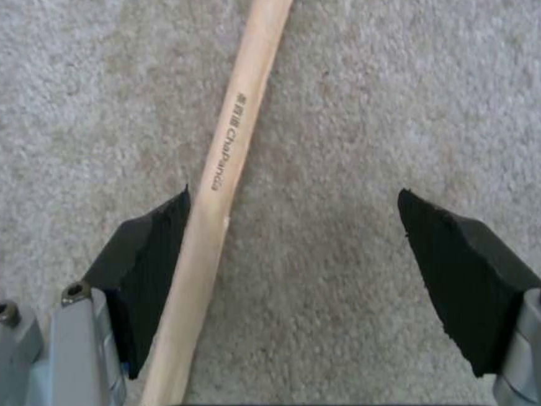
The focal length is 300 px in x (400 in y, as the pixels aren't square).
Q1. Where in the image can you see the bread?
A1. I can't find the bread in this picture.

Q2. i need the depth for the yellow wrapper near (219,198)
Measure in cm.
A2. I'd need a view that shows the yellow wrapper, and this one doesn't.

